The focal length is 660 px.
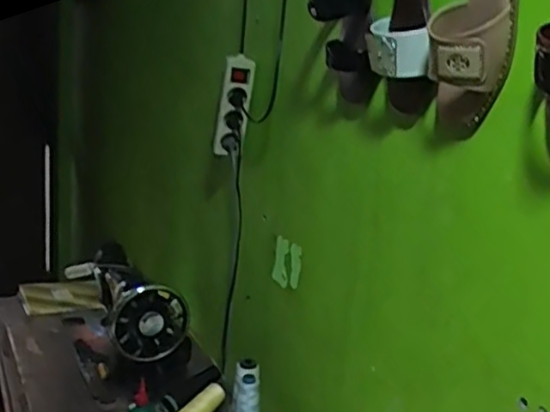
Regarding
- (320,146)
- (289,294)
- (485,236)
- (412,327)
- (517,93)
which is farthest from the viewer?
(289,294)

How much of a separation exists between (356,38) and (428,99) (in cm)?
14.1

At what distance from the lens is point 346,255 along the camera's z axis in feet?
3.215

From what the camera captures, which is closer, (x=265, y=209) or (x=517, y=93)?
(x=517, y=93)

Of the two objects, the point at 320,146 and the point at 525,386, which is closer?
the point at 525,386

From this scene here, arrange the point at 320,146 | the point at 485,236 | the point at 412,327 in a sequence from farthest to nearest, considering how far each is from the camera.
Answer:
1. the point at 320,146
2. the point at 412,327
3. the point at 485,236

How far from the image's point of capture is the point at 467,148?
707 mm

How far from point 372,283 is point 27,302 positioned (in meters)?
0.930

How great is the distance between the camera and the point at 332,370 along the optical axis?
1.023 m

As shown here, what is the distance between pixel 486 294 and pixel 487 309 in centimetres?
1.6

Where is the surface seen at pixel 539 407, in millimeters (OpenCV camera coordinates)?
(266, 203, 663)

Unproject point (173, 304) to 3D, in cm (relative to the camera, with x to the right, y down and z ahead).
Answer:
(-17.8, 17.2, 114.4)

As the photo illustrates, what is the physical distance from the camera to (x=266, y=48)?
1.047 metres

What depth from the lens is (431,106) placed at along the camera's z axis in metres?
0.744

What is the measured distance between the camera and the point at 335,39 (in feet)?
2.884

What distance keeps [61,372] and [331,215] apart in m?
0.625

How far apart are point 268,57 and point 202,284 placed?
626 mm

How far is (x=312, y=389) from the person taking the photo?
108.2 cm

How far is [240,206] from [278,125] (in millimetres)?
197

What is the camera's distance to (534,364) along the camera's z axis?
0.666 meters

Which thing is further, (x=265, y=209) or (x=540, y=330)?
(x=265, y=209)

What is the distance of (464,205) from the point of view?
73.4 centimetres

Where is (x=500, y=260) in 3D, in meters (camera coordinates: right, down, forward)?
(0.240, 0.058, 0.701)
